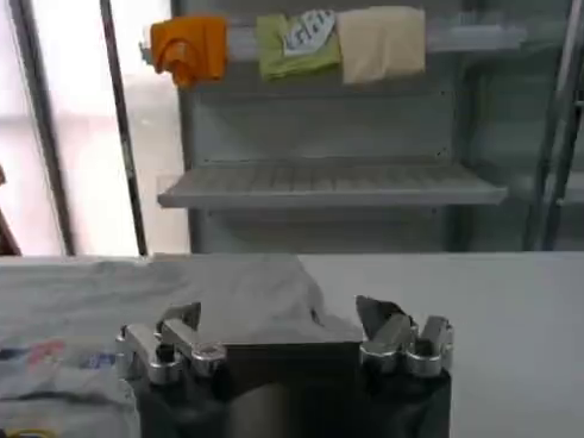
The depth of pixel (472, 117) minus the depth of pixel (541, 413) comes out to 0.982 metres.
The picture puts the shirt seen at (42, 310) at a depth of 0.394 metres.
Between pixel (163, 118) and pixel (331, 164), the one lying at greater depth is pixel (163, 118).
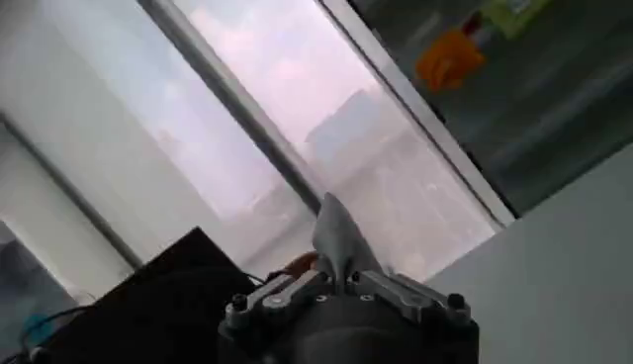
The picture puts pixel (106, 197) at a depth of 2.094 metres.
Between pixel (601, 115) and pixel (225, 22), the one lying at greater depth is pixel (225, 22).
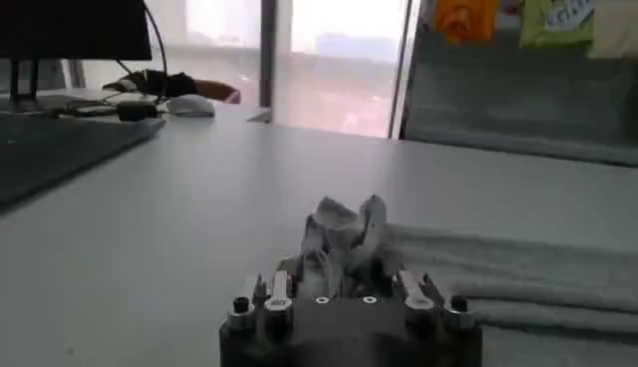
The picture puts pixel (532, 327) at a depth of 0.185 metres.
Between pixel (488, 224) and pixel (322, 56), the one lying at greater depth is pixel (322, 56).
